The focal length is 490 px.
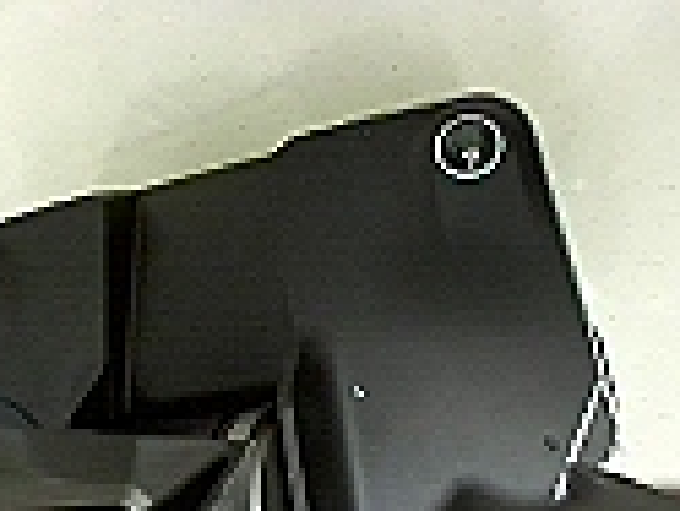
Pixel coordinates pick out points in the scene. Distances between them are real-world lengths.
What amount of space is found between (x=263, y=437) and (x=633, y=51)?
2.149 ft

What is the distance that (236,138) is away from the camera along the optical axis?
0.780m

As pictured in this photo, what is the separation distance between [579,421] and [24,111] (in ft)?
3.270

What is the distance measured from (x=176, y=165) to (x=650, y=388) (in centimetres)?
73.6

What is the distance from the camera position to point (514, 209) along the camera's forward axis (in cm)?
38.7

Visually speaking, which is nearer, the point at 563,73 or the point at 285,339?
the point at 285,339

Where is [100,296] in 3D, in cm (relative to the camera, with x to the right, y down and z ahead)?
(-23.6, 4.0, 48.0)

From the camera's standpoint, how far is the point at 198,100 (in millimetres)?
803

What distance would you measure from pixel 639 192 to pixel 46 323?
69.7 centimetres

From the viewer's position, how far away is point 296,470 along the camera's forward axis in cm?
35.1

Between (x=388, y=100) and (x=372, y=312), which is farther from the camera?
(x=388, y=100)

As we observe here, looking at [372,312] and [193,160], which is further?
[193,160]

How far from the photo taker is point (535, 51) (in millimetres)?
673

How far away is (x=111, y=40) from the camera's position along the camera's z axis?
2.812 feet

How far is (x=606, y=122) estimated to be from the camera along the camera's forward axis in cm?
63.9

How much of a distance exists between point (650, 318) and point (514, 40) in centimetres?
40.5

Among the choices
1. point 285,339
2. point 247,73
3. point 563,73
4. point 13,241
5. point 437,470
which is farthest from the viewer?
point 247,73

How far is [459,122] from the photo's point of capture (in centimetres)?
40.0

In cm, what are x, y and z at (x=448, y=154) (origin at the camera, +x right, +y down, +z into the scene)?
(8.8, -8.2, 40.0)

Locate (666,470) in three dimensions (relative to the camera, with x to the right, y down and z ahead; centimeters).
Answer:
(37.7, 24.9, 57.4)

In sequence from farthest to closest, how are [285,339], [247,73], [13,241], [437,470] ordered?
[247,73]
[13,241]
[285,339]
[437,470]

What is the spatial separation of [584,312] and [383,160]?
197mm

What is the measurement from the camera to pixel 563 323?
0.366 meters
